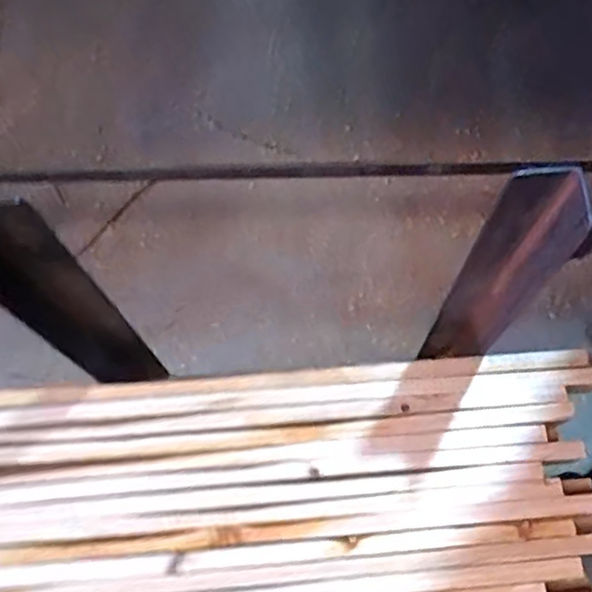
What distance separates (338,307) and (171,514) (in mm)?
742

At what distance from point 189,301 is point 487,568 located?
31.84 inches

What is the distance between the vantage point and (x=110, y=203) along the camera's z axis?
124.3 centimetres

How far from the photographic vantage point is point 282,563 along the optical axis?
1.576 feet

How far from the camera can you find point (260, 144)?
1.285 meters

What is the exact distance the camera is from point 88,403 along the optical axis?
52.9 centimetres

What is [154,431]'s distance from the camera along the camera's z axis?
1.713 feet

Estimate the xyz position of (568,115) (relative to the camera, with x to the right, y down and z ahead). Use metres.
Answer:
(0.557, -0.367, 1.305)

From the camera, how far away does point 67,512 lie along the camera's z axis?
1.632 ft

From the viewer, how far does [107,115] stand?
1.380 metres

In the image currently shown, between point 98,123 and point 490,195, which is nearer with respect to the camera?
point 490,195

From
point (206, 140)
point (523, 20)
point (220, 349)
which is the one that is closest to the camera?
point (220, 349)

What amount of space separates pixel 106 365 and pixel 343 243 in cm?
70.2

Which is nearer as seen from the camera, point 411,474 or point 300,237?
point 411,474

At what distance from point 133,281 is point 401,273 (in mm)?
501

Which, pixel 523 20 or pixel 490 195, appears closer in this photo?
pixel 490 195

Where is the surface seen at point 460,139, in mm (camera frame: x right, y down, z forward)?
(342, -323, 1327)

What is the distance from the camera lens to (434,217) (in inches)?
48.09

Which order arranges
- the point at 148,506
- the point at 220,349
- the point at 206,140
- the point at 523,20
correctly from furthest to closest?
the point at 523,20
the point at 206,140
the point at 220,349
the point at 148,506

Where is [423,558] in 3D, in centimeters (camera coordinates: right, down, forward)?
(9.7, 20.1, 47.9)

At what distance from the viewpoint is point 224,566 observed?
481mm

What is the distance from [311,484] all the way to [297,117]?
39.13 inches

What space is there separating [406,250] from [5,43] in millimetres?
928
